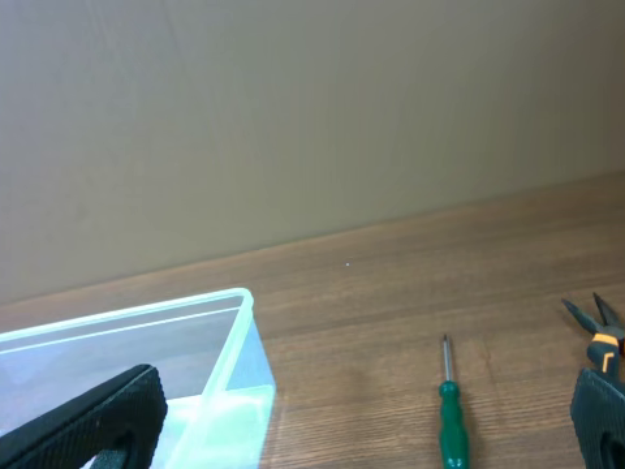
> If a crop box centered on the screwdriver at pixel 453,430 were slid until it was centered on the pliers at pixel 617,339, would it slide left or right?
Right.
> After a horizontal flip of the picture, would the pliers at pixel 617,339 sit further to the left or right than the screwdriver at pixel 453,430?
Left.
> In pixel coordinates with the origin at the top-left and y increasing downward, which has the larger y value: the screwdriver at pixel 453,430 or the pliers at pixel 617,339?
The screwdriver.
